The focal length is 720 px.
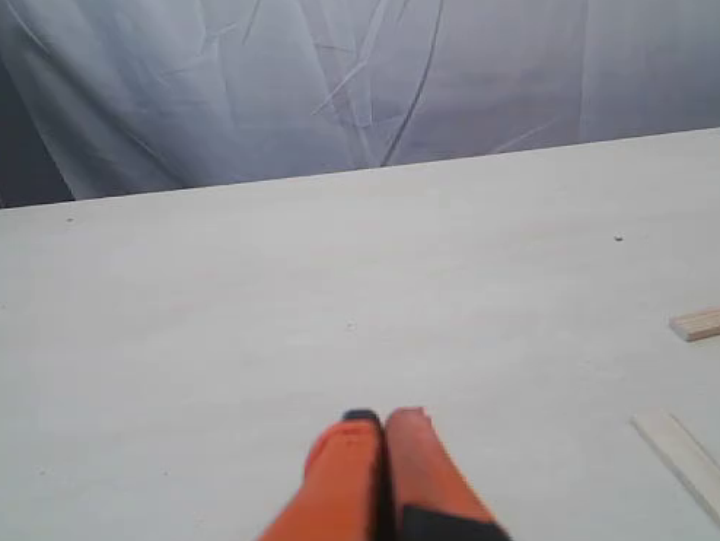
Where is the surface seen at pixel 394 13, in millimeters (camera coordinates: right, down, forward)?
(36, -266, 747)

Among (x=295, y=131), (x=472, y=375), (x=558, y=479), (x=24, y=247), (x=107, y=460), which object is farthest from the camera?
(x=295, y=131)

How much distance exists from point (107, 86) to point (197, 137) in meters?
0.106

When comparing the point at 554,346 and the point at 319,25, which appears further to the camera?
the point at 319,25

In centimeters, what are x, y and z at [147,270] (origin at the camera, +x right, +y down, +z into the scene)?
(-16.0, 0.0, 54.7)

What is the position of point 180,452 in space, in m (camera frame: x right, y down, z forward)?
(-0.094, 0.095, 0.379)

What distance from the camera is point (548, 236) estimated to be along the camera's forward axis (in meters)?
0.549

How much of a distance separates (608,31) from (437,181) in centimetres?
29.2

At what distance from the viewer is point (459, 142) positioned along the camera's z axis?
82.9 cm

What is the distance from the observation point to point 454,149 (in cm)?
83.3

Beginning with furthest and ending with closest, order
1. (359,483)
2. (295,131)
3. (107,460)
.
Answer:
1. (295,131)
2. (107,460)
3. (359,483)

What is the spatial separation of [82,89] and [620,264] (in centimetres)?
60.1

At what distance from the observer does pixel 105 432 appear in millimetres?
398

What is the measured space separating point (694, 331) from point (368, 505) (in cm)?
39.5

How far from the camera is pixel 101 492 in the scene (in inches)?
14.21

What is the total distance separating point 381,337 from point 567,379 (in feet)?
0.381

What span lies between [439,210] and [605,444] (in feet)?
0.923

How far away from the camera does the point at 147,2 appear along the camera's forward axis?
2.394 feet

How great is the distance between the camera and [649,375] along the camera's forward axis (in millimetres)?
404

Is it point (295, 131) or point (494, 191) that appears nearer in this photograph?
point (494, 191)

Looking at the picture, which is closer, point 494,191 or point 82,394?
point 82,394

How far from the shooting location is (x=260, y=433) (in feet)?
1.268

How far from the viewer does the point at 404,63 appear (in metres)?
0.774
